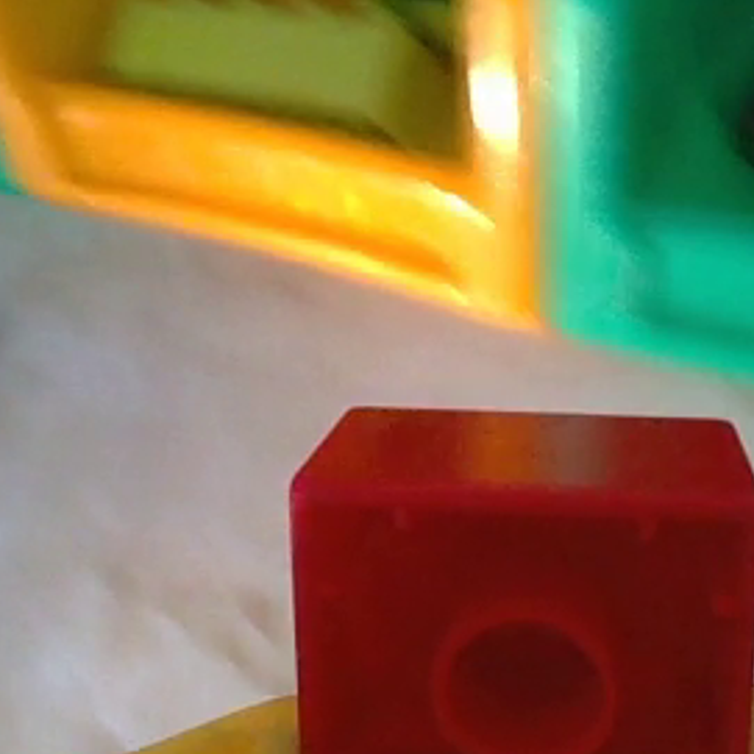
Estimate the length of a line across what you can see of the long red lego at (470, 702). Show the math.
True size ≈ 3.1 cm
Edge pixels: (301, 702), (752, 702)
Size in the image = 752 - 301 = 451 px
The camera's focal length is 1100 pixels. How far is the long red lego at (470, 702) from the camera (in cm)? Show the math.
Distance from the camera = focal length · true size / size in the image = 1100 · 3.1 / 451 = 7.6 cm
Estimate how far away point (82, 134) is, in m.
0.21
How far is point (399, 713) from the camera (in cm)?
7.6
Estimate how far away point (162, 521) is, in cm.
24.4
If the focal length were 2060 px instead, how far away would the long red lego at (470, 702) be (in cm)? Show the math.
Distance from the camera = focal length · true size / size in the image = 2060 · 3.1 / 451 = 14.2 cm
